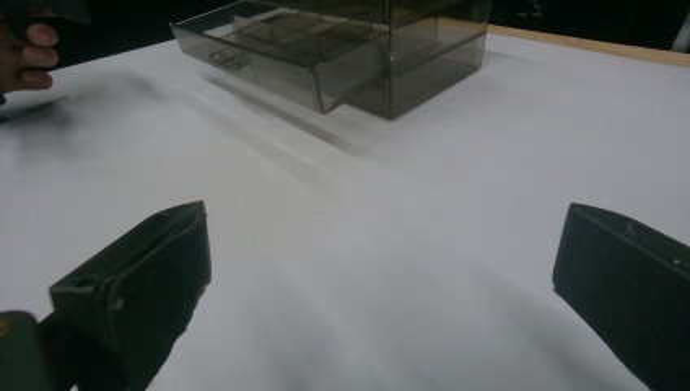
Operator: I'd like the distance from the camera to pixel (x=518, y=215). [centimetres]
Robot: 19.3
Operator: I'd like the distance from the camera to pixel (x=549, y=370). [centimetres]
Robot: 13.2
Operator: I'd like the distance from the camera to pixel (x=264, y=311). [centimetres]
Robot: 16.2
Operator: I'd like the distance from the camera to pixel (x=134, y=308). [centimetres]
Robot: 6.1
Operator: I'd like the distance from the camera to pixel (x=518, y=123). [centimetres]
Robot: 26.3
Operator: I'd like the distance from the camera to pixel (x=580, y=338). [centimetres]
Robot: 14.0
